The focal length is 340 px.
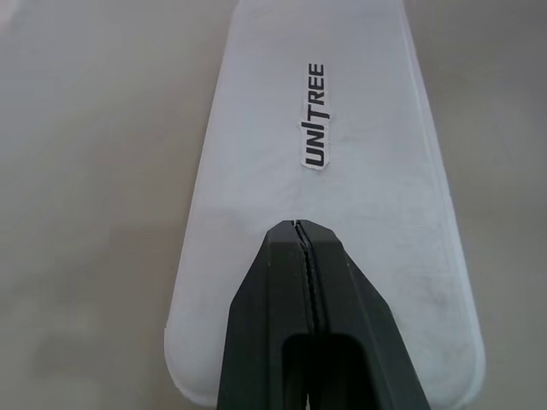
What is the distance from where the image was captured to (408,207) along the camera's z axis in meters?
0.101

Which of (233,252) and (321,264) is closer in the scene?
(321,264)

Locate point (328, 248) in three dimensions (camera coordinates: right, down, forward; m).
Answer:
(0.012, 0.009, 0.072)

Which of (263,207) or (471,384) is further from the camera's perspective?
(263,207)

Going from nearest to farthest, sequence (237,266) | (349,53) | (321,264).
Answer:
(321,264) → (237,266) → (349,53)

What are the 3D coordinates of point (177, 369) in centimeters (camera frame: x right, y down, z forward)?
(-2.5, 4.2, 8.5)

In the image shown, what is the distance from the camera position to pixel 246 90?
0.128m

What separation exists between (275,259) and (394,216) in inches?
1.87

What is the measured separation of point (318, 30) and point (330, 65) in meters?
0.022

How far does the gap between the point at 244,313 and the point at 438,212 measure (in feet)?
0.227

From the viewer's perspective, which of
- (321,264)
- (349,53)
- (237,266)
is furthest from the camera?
(349,53)

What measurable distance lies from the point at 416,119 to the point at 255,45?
0.234ft

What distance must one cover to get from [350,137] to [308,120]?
0.052 feet

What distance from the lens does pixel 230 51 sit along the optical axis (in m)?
0.139

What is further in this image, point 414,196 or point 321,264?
point 414,196

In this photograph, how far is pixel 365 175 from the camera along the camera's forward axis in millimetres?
108

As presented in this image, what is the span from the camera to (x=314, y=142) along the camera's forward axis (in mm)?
114

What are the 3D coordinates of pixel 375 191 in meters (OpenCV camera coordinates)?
(0.032, -0.004, 0.105)

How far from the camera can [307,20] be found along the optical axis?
0.144m

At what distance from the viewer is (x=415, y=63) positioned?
0.427 feet

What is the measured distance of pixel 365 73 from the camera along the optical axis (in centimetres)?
12.7

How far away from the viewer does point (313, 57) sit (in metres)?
0.132

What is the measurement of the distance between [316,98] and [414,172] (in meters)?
0.044
